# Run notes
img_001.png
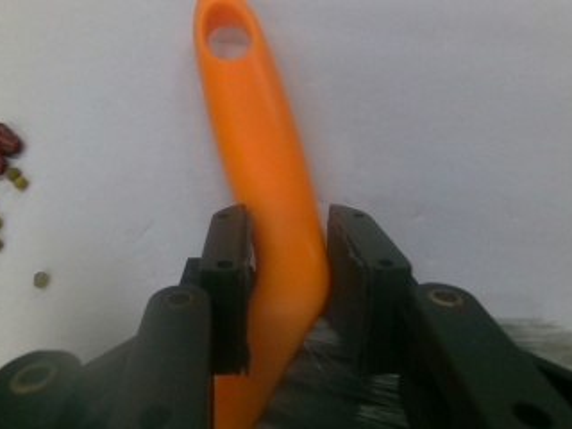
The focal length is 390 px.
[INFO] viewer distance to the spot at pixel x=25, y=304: 4.4 inches.
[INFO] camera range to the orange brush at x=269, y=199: 3.7 inches.
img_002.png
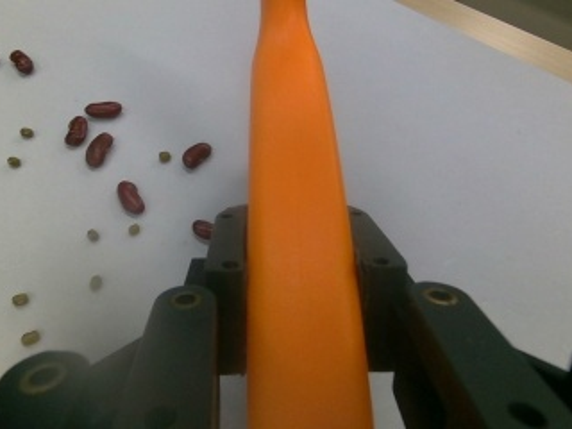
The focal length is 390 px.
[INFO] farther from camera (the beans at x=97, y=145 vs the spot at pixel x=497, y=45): The spot at pixel x=497, y=45.
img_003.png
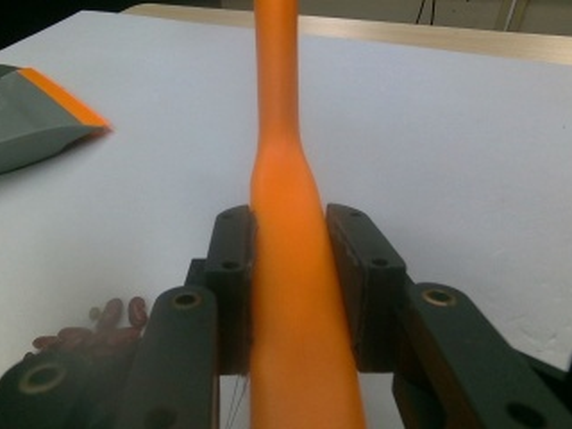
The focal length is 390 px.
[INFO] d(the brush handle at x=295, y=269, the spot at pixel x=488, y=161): 7.1 inches.
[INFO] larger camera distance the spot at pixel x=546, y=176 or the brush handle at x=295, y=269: The spot at pixel x=546, y=176.
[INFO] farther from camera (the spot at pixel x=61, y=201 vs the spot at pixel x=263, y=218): The spot at pixel x=61, y=201.
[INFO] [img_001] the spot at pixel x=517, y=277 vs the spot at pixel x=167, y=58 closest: The spot at pixel x=517, y=277.
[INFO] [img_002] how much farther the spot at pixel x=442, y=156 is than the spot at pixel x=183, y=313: 5.7 inches.
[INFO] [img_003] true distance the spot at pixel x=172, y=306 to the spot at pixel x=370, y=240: 1.8 inches.
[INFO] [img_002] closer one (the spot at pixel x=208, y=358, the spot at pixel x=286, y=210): The spot at pixel x=208, y=358.
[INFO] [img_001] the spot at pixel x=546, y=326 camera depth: 4.3 inches.
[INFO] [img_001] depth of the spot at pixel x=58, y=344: 4.3 inches.
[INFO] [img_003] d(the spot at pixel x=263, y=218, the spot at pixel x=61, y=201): 7.1 inches.
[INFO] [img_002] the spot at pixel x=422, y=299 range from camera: 2.8 inches.
